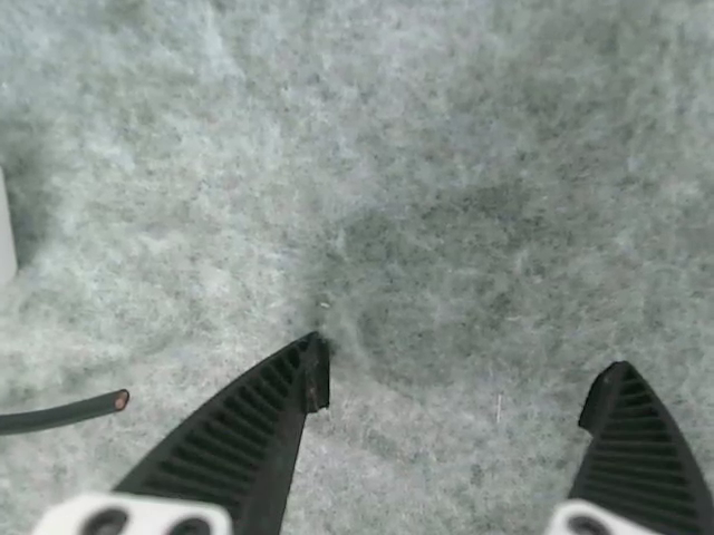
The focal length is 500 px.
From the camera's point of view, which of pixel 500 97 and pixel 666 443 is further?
pixel 500 97

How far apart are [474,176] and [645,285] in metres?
0.05

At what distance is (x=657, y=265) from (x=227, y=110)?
107 mm

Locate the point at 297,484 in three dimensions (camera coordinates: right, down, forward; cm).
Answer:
(-1.8, 5.7, 13.2)

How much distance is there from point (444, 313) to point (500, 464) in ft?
0.14

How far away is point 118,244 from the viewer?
0.12 m

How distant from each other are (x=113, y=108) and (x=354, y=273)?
6.6cm

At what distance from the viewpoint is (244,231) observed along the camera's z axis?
0.12m

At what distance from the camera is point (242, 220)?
0.387ft

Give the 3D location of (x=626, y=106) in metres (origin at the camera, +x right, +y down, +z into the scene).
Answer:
(0.059, -0.037, 0.114)

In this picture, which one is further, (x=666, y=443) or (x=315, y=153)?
(x=315, y=153)

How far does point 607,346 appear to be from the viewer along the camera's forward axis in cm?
12.6

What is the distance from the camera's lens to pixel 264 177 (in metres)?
0.12

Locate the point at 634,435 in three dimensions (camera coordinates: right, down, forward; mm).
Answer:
(49, 31, 93)

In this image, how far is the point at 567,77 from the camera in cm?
11.3

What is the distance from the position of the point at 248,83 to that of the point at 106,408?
0.276ft

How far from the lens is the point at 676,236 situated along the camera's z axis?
0.395 feet

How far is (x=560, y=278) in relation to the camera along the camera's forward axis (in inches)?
4.79

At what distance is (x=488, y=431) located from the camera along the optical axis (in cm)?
13.0

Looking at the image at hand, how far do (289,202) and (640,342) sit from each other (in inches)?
3.66
